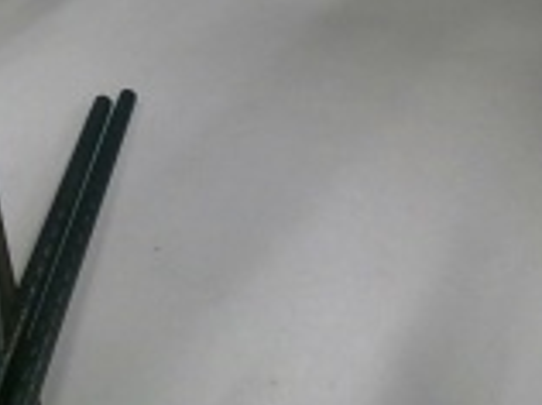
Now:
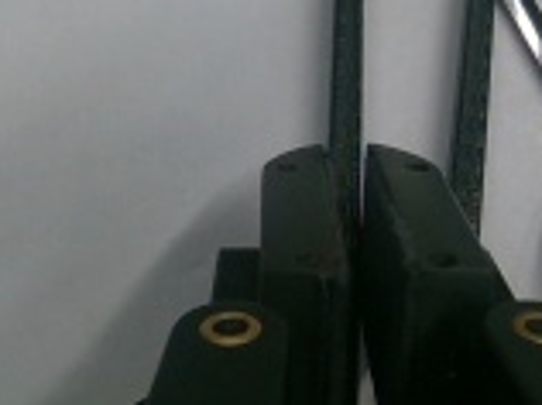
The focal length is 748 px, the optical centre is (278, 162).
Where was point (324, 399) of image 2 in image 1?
on the gripper
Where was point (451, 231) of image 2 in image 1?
on the gripper
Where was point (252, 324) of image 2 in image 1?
on the gripper
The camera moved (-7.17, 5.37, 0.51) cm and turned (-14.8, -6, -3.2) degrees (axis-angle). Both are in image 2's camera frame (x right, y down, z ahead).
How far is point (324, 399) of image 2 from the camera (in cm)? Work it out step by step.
Match in image 1: it moves with the camera, so can't triangulate
Estimated depth ~ 7.8 cm
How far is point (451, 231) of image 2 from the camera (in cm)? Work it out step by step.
Match in image 1: it moves with the camera, so can't triangulate
Estimated depth ~ 8.1 cm
